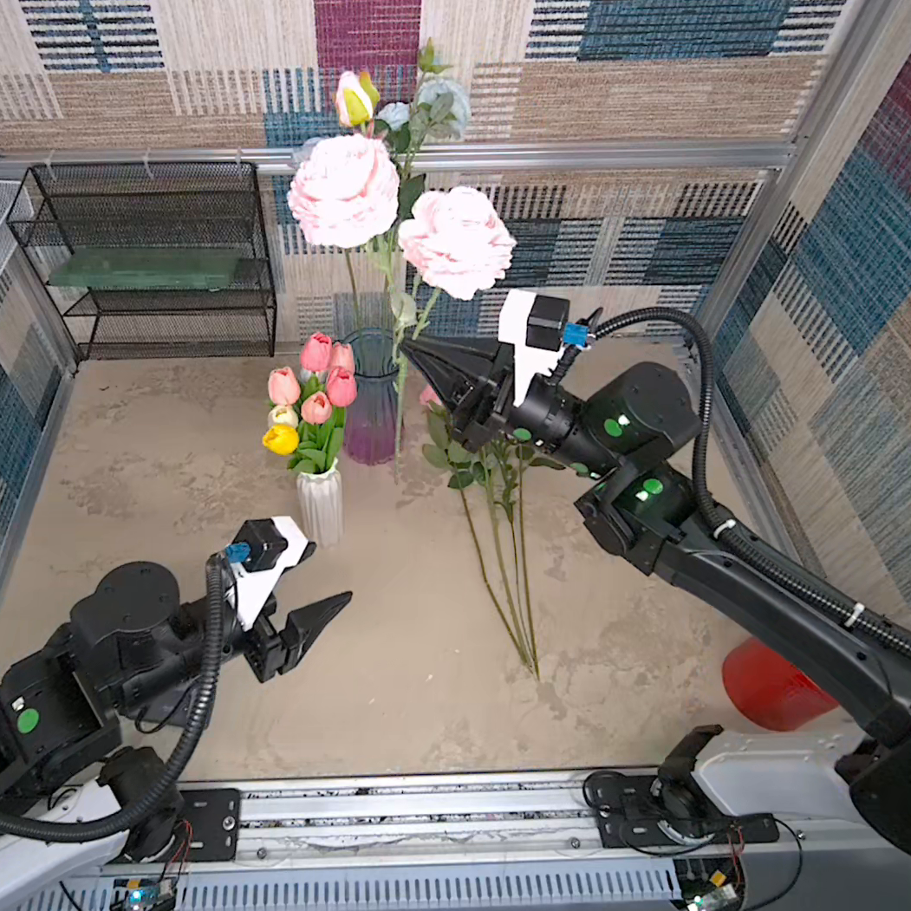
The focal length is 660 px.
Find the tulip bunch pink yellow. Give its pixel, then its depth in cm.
(308, 408), 73.3 cm
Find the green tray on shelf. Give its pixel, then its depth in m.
(113, 267), 0.994 m
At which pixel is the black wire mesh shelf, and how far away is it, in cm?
(142, 259), 110.3 cm
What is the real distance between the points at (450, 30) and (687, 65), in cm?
32.6
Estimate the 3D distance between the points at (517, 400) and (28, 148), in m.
0.826
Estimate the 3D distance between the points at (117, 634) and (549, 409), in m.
0.369
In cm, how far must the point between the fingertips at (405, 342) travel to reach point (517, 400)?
10.9
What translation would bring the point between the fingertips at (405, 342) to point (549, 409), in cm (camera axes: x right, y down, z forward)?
11.8, 5.8, -2.6
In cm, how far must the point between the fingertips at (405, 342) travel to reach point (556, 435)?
15.1
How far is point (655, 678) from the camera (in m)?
0.855
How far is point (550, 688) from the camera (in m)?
0.850
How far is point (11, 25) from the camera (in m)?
0.821
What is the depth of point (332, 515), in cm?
90.5
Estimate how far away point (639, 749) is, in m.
0.805
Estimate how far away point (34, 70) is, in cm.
86.6
